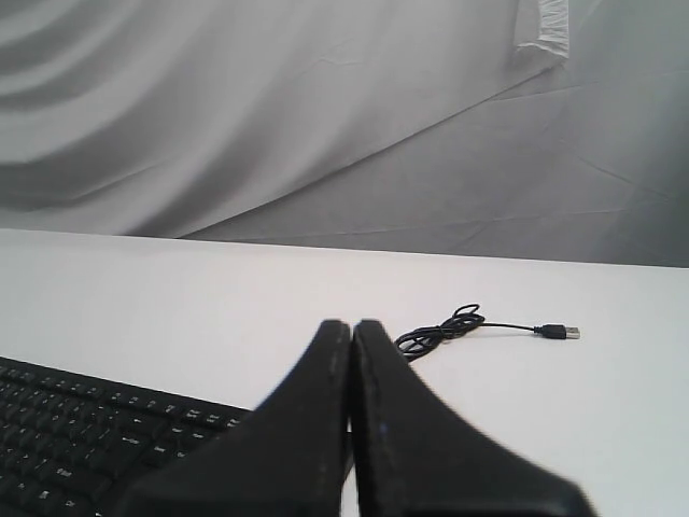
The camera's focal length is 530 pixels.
Question: 500 millimetres forward along the gripper axis — would that still leave it short of the keyboard located at (80,435)? Write 1 for yes and 0 for no.
Answer: 0

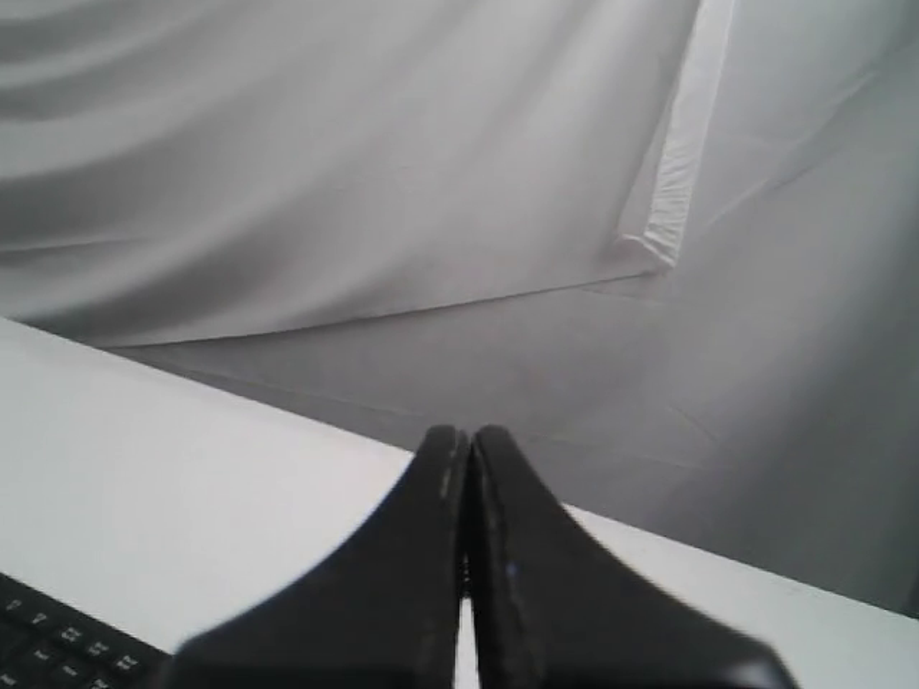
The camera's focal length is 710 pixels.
Question: 100 millimetres forward along the gripper axis — would that still leave it short of the keyboard located at (55,646)? Write 1 for yes and 0 for no.
Answer: 1

